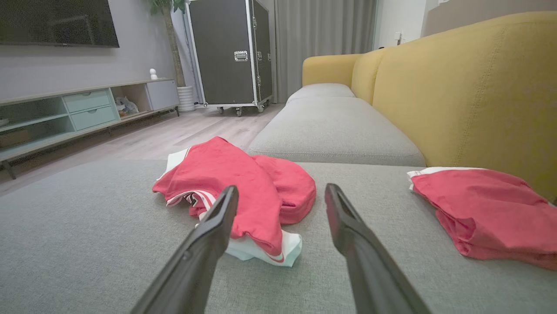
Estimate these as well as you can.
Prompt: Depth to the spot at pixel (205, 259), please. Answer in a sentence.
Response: The camera is separated from the spot at pixel (205, 259) by 69 millimetres.

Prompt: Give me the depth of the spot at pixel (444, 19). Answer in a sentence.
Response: The camera is separated from the spot at pixel (444, 19) by 1161 millimetres.

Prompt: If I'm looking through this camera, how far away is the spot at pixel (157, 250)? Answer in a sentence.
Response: The camera is separated from the spot at pixel (157, 250) by 247 millimetres.

